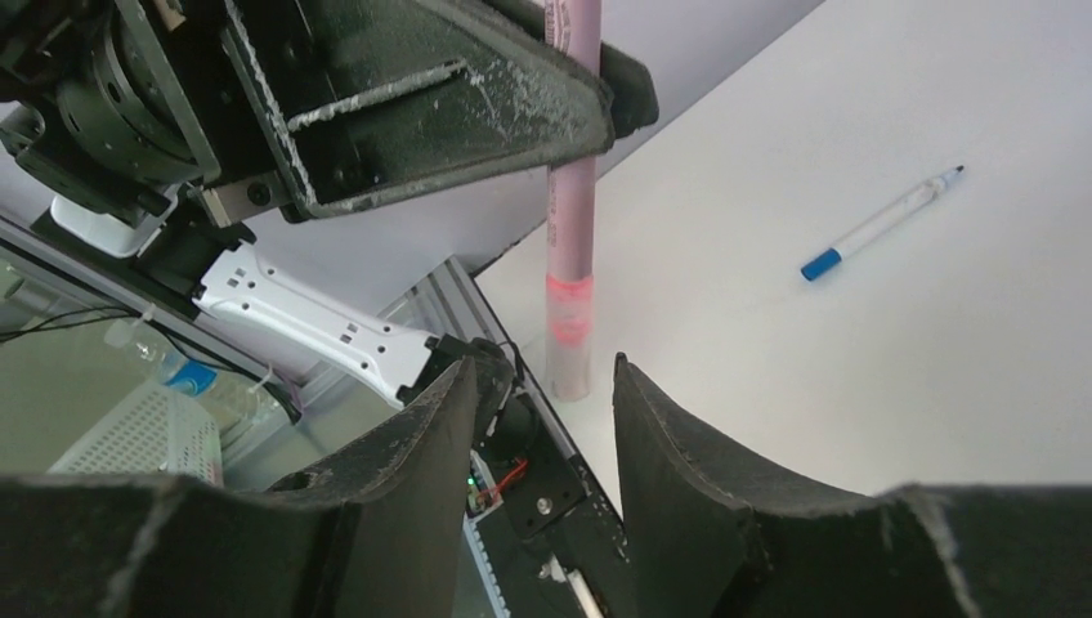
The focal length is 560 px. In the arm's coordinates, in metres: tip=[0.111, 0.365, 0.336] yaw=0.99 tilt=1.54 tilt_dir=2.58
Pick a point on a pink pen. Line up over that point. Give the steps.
Pink pen: at (567, 263)
Spot straight below the gripper: (770, 586)
Error right in the picture: about 0.018 m, after correcting for the viewing angle (in raw pixels, the point is left of the landing spot)
Error up in the picture: about 0.014 m
Picture right, in the arm's axes = (cos(yaw), sin(yaw)) = (cos(0.99), sin(0.99)) = (0.549, 0.836)
Picture up, in the arm's axes = (-sin(yaw), cos(yaw)) = (-0.836, 0.549)
Move = error right * picture right + error up * picture up = 0.018 * (0.549, 0.836) + 0.014 * (-0.836, 0.549) = (-0.002, 0.023) m
Target = tip + move = (0.111, 0.365) + (-0.002, 0.023) = (0.109, 0.388) m
Distance to move = sqrt((-0.002)^2 + 0.023^2) = 0.023 m
Lined up before the move (within 0.02 m)? 0.023 >= 0.02, so no
